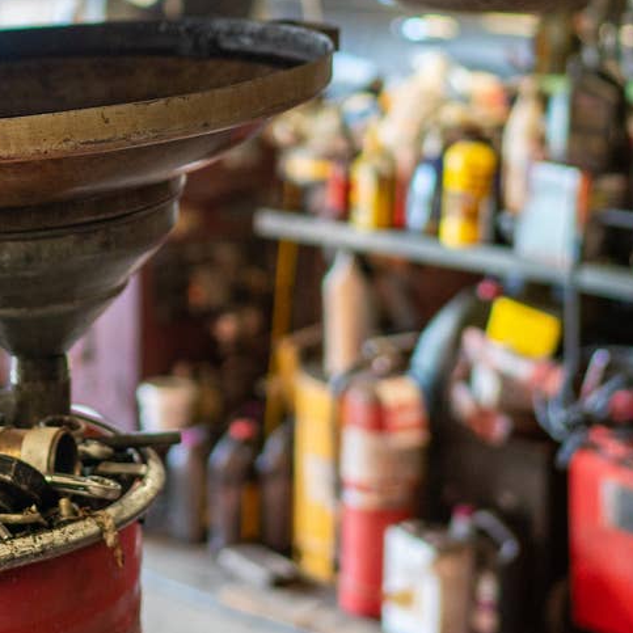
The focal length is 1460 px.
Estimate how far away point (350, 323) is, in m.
4.059
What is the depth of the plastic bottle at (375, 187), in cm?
395.1
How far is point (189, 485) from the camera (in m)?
4.207
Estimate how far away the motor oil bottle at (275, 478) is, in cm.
414.5
